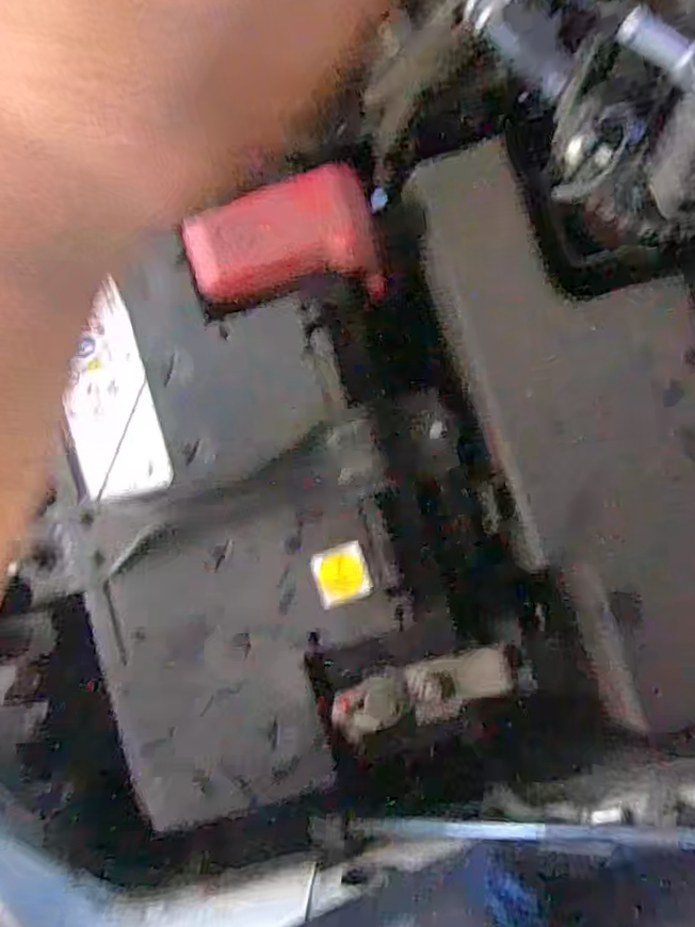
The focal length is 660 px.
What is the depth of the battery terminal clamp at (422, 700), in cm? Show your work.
Edge pixels: (329, 718), (512, 670)
Physical span ≈ 8.6 cm
Apparent span = √((512 − 329)² + (718 − 670)²) = 189 px
Distance = focal length × physical span / apparent span = 660 × 8.6 / 189 = 30.0 cm
